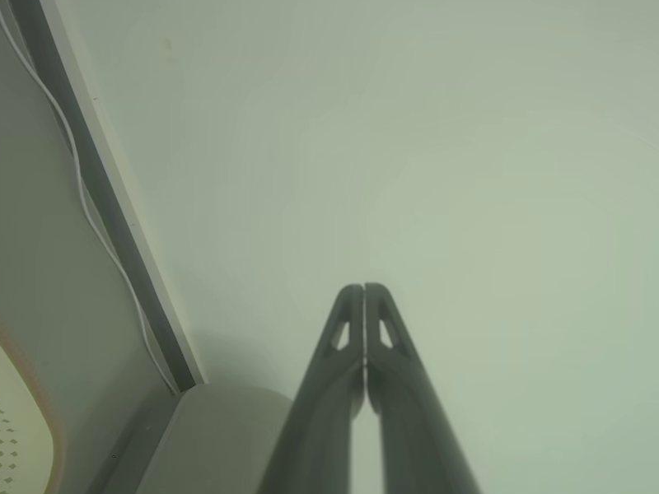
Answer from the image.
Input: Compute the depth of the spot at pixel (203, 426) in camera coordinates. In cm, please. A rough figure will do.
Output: about 70 cm
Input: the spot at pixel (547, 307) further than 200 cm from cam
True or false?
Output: false
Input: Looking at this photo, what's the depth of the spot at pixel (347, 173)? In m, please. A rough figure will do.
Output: about 0.66 m
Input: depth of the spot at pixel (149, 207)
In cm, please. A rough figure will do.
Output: about 75 cm
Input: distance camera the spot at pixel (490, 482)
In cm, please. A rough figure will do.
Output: about 97 cm
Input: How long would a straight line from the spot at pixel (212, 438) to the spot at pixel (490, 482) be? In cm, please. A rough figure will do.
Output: about 74 cm
